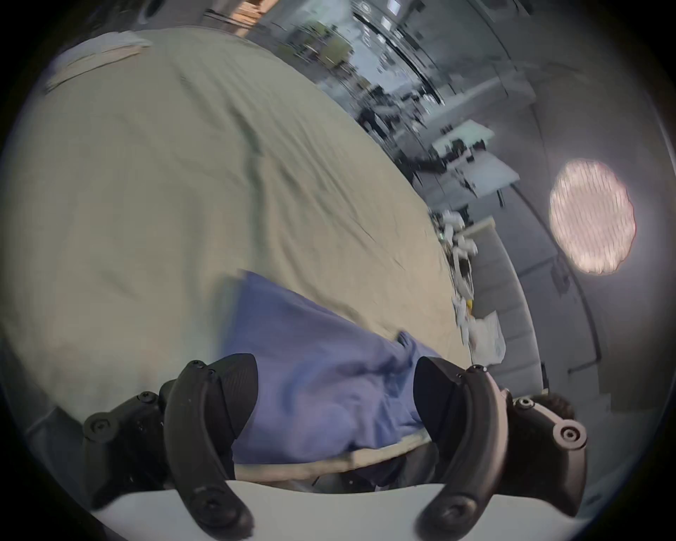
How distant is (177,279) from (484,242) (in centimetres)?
150.2

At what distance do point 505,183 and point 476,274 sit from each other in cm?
217.6

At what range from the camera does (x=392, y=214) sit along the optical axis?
0.54 meters

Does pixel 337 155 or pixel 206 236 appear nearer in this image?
pixel 206 236

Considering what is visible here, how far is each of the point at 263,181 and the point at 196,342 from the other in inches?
7.73

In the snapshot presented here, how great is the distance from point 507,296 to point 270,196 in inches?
48.78

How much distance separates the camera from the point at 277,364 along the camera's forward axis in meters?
0.16

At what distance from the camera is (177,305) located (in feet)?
0.38

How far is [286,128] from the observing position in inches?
12.30

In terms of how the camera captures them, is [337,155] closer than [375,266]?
No

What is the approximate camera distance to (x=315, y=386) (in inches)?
6.90

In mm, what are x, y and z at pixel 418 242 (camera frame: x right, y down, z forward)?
(276, -99, 648)

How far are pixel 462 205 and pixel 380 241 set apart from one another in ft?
9.50

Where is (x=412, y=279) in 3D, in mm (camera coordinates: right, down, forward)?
(182, 19, 468)

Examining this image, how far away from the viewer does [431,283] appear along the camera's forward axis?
579 millimetres

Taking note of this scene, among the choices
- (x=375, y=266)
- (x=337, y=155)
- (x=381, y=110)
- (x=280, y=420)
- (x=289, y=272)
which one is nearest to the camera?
(x=280, y=420)

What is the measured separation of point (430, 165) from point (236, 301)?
9.880 ft

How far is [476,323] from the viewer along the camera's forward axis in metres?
0.85

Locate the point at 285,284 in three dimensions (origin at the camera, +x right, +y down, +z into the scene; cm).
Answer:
(-5.4, 1.3, 19.6)

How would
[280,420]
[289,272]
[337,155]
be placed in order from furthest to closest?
[337,155] > [289,272] > [280,420]

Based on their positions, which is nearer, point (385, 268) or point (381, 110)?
point (385, 268)

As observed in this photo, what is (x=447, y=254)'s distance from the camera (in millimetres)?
1023

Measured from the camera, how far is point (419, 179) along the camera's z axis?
270.2 centimetres
